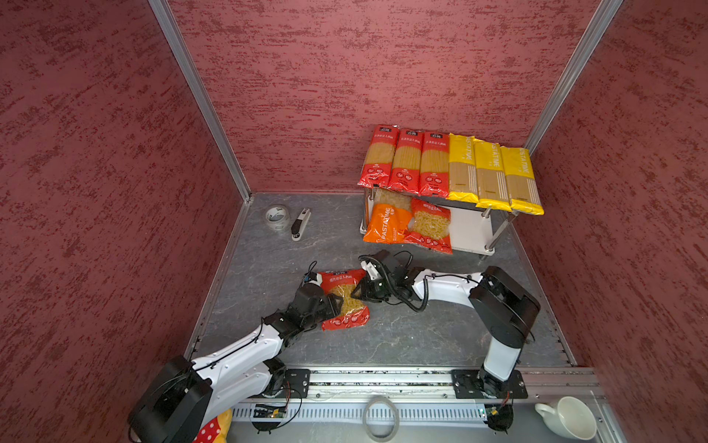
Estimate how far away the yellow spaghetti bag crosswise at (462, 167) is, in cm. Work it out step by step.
Edges: (449, 166), (476, 168)
Actual size ≈ 7.8 cm
Size in pixels = √((476 − 449)² + (168 − 166)²) = 27 px
Focal length ≈ 270 px
Distance from the camera = focal length × actual size / size in pixels = 270 × 7.8 / 27 = 78.0 cm
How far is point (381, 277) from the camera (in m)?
0.739
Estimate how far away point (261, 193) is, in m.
1.246
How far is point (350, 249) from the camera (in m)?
1.058
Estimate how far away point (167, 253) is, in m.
0.771
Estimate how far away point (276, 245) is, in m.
1.059
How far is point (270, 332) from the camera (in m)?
0.592
